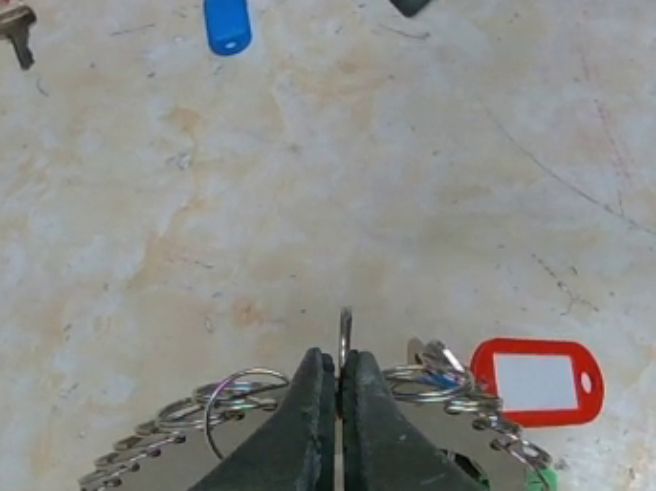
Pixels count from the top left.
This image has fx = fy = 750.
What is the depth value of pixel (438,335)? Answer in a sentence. Judging by eye, pixel (438,335) is 0.267 m from the camera.
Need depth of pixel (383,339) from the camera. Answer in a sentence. From the viewpoint of this photo, pixel (383,339) is 0.270 m away.
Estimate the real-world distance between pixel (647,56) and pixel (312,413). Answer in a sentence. The distance separating pixel (647,56) and pixel (312,413) is roughly 0.282 m.
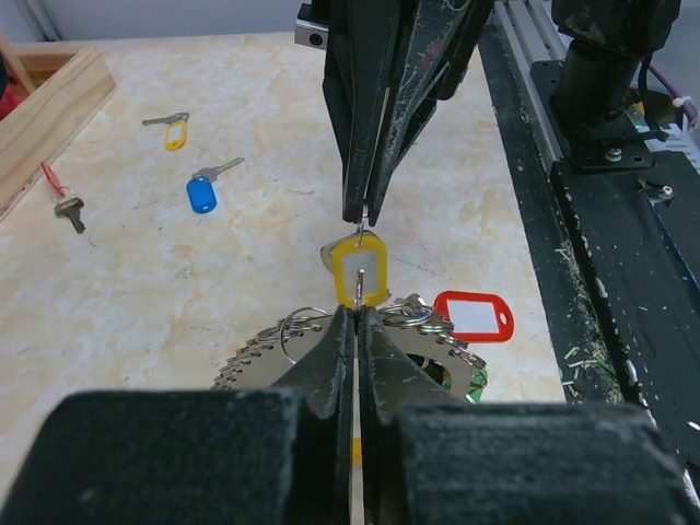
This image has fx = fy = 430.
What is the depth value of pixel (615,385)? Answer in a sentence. Judging by eye, pixel (615,385) is 0.270 m from the camera.
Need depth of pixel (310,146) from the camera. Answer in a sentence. From the viewpoint of this photo, pixel (310,146) is 0.431 m away.
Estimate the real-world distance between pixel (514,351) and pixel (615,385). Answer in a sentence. The distance separating pixel (514,351) and pixel (615,385) is roughly 0.067 m.
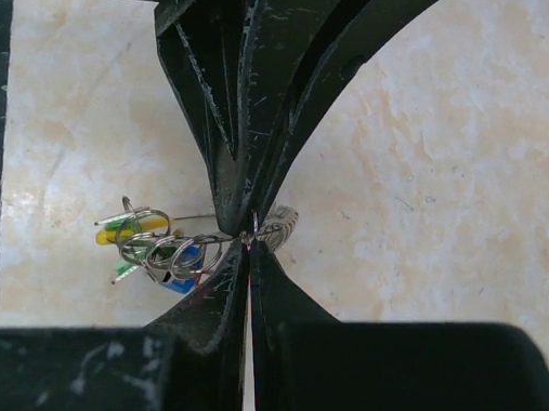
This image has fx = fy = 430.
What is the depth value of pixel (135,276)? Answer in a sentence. Judging by eye, pixel (135,276) is 0.269 m from the camera.
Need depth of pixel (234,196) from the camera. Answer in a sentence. From the viewpoint of this photo, pixel (234,196) is 0.149 m away.
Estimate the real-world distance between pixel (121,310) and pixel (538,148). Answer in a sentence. The distance separating pixel (121,310) and pixel (538,148) is roughly 0.387 m.
